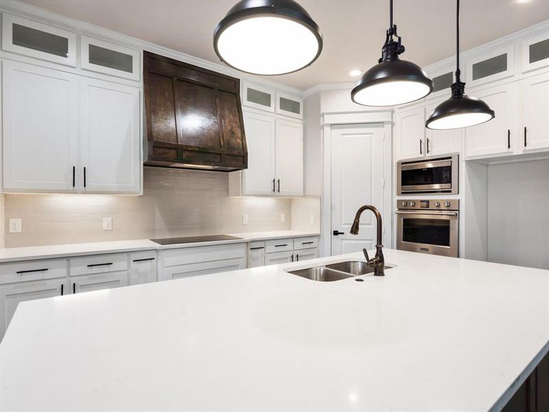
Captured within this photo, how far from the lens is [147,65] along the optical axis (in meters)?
2.88

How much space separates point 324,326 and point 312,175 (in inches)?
124

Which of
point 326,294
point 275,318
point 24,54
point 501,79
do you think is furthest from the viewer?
point 501,79

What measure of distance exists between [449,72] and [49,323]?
3.80 meters

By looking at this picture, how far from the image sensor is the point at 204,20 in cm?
255

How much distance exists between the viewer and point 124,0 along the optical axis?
2.28m

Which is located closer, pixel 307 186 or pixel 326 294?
pixel 326 294

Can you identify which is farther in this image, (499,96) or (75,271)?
(499,96)

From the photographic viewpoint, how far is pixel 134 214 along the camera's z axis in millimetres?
3123

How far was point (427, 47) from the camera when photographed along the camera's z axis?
2973mm

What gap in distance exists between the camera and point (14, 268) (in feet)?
6.98

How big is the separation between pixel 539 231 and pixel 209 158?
3.21m

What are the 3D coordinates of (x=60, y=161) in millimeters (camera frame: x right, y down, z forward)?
(-1722, -355, 2477)

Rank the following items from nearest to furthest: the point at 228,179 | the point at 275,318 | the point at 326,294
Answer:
1. the point at 275,318
2. the point at 326,294
3. the point at 228,179

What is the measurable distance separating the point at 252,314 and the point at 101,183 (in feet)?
7.22

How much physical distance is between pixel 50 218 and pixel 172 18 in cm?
199

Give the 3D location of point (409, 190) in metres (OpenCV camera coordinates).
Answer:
(1.51, -0.17, 3.46)

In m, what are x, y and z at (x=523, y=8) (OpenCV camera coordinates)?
(1.89, -1.50, 2.34)

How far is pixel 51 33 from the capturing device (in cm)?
246

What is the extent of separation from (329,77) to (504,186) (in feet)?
7.27

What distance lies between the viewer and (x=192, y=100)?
9.99 feet

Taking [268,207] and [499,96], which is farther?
[268,207]

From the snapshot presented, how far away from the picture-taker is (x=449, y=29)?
2646mm
